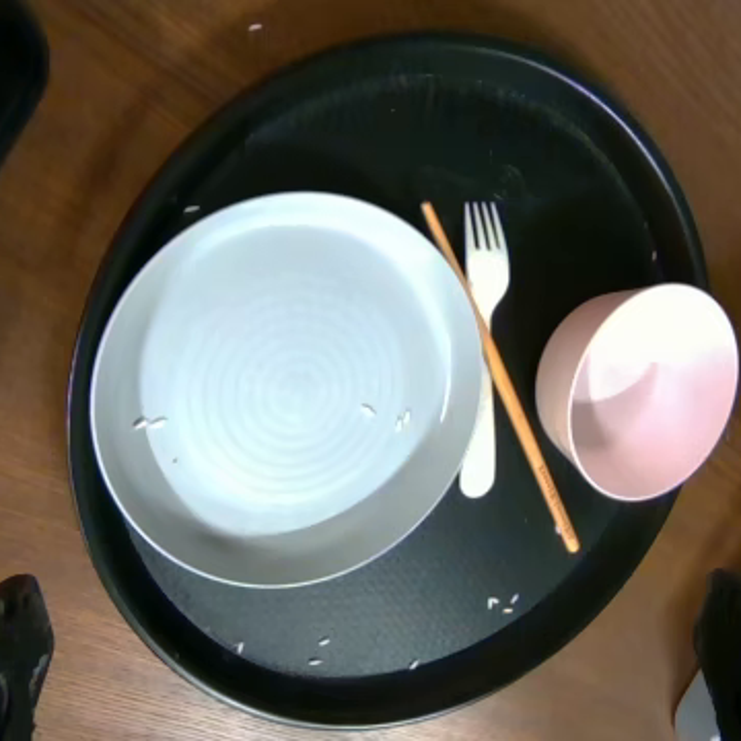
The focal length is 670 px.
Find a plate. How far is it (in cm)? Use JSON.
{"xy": [287, 379], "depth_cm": 32.3}
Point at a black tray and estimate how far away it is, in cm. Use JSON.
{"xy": [406, 120], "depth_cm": 31.8}
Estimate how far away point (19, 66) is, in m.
0.248
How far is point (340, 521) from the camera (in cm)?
35.2
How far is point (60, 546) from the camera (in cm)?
30.0
